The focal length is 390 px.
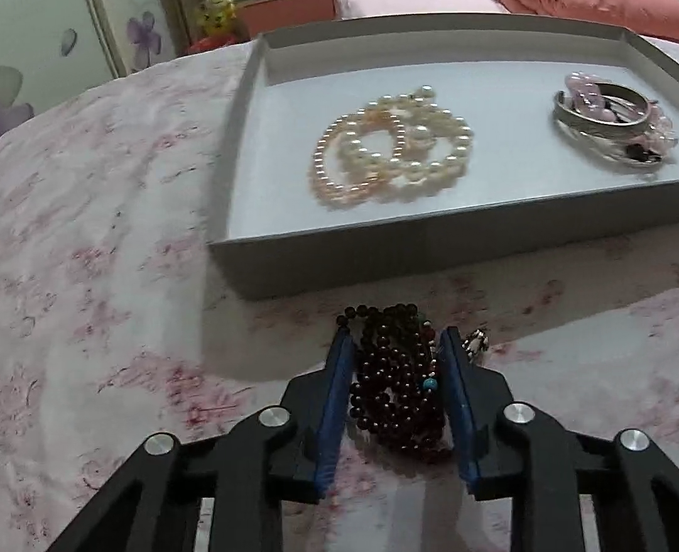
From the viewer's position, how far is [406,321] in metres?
0.126

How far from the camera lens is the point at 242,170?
185 millimetres

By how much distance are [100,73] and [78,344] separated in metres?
1.432

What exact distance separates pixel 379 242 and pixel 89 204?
0.646 ft

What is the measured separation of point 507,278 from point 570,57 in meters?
0.245

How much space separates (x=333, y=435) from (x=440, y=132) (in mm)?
171

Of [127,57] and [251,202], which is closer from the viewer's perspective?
[251,202]

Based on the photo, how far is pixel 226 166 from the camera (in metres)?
0.159

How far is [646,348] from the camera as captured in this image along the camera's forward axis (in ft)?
0.370

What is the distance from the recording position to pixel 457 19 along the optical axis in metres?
0.239

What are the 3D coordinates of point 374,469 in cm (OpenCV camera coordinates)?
(0.9, 6.0, 11.0)

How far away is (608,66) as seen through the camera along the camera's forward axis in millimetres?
239

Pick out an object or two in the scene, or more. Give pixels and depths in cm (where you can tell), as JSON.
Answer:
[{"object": "dark red bead bracelet", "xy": [397, 390]}, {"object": "grey tray", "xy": [498, 239], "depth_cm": 13.4}, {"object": "pearl necklace", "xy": [391, 151]}]

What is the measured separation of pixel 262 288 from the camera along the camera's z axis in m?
0.144

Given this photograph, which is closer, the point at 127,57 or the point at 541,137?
the point at 541,137

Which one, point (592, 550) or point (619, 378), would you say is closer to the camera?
point (592, 550)

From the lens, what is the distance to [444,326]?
13.5 cm

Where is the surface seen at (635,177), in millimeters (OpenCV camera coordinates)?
(160, -52, 162)
